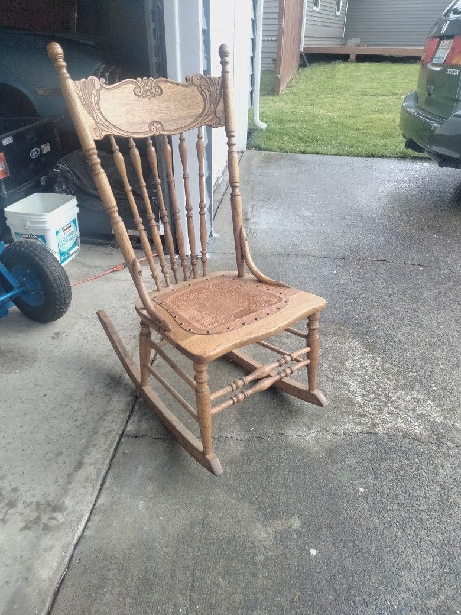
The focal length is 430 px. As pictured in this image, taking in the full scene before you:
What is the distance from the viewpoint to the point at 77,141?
3178 millimetres

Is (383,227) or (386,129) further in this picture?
(386,129)

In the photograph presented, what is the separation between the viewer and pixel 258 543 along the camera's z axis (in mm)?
1285

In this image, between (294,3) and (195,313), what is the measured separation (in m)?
8.29

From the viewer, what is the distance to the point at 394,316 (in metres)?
2.32

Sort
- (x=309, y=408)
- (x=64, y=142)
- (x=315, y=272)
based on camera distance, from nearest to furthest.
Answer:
(x=309, y=408), (x=315, y=272), (x=64, y=142)

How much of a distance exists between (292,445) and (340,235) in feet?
6.67

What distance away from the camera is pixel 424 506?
1.39 meters

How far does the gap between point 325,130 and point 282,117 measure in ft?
2.75

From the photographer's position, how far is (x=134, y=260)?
1384 millimetres

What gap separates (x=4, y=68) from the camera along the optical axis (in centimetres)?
302

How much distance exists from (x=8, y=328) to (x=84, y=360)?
52 cm

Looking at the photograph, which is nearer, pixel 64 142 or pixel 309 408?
pixel 309 408

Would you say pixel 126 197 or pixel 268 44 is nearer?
pixel 126 197

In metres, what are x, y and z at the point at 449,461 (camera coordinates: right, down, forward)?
(0.78, 0.55, 1.53)

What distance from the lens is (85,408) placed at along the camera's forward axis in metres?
1.73

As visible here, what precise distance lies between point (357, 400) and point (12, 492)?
1318 millimetres

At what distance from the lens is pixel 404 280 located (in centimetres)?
264

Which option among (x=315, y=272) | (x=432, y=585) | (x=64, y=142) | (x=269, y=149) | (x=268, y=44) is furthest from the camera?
(x=268, y=44)

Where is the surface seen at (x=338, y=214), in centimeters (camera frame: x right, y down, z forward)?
(90, -77, 356)

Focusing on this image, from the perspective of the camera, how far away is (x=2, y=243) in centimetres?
205

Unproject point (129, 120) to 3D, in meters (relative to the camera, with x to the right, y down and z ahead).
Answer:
(-0.34, -0.63, 1.45)

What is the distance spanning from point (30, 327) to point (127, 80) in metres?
1.34
